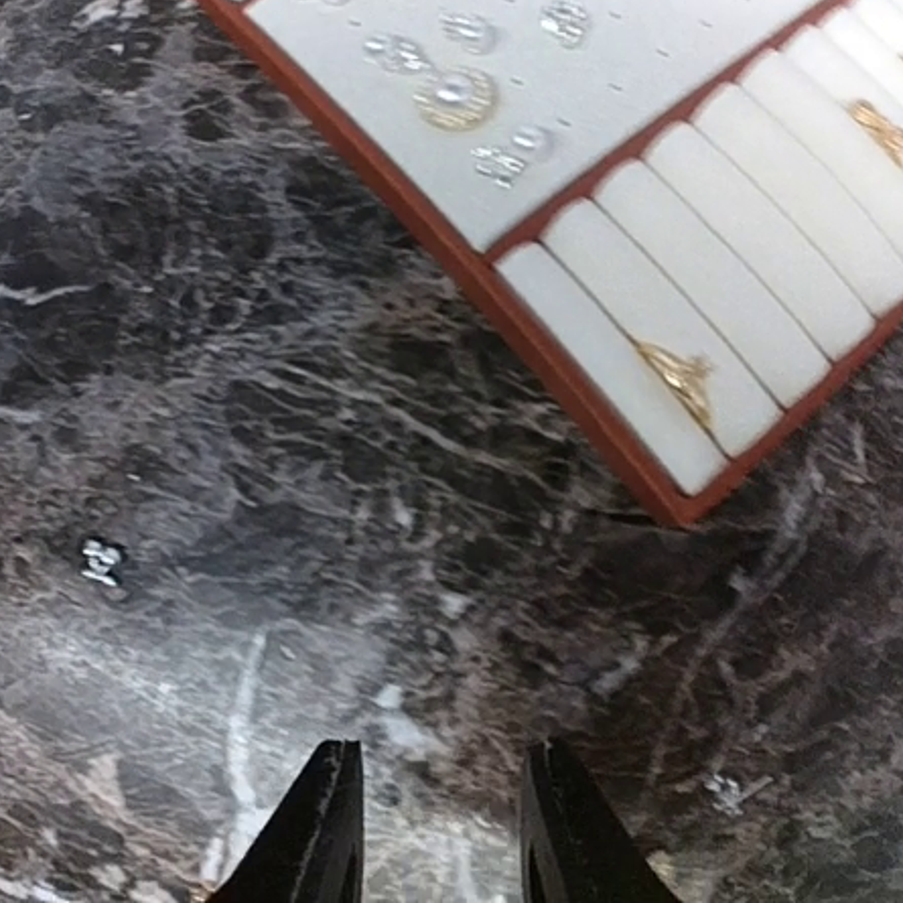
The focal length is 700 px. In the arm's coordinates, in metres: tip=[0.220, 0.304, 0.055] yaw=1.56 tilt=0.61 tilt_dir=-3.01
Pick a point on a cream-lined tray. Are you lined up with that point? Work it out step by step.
Cream-lined tray: pixel (690, 153)
Spot straight below the gripper: (463, 700)
Error right in the image ~ 0.048 m
Error up in the image ~ 0.108 m
Image right, in the arm's axes = (cos(yaw), sin(yaw)) = (cos(1.56), sin(1.56)) = (0.011, 1.000)
Image up, in the arm's axes = (-sin(yaw), cos(yaw)) = (-1.000, 0.011)
Move = error right * image right + error up * image up = 0.048 * (0.011, 1.000) + 0.108 * (-1.000, 0.011) = (-0.107, 0.049) m
New position = tip + move = (0.220, 0.304) + (-0.107, 0.049) = (0.113, 0.353) m
Distance to move = sqrt((-0.107)**2 + 0.049**2) = 0.118 m
Lined up (within 0.02 m)? 0.118 >= 0.02, so no
